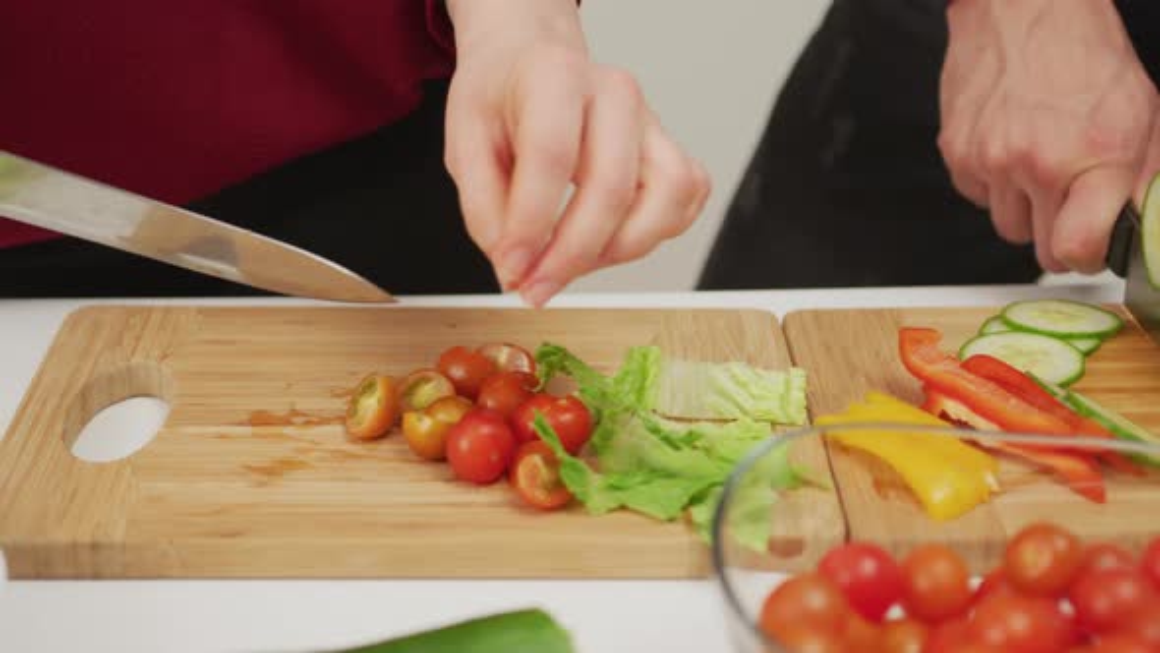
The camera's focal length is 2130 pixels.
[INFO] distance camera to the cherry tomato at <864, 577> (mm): 776
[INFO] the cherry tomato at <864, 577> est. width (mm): 31
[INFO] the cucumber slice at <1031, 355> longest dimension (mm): 57
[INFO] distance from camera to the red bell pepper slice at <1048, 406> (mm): 986
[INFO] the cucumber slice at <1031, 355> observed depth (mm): 1039
